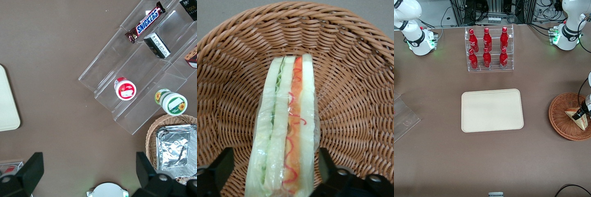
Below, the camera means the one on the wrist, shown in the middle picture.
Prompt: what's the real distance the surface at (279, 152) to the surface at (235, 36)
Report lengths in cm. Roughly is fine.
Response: 13 cm

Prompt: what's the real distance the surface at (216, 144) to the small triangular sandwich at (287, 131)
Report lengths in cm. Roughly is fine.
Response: 15 cm

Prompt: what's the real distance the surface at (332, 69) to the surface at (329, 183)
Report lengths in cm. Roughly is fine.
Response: 14 cm

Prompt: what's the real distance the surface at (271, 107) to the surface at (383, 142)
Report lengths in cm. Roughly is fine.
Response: 16 cm

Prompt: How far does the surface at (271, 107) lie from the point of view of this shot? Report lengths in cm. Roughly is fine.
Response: 14 cm

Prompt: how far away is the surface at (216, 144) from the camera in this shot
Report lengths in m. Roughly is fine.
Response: 0.22 m

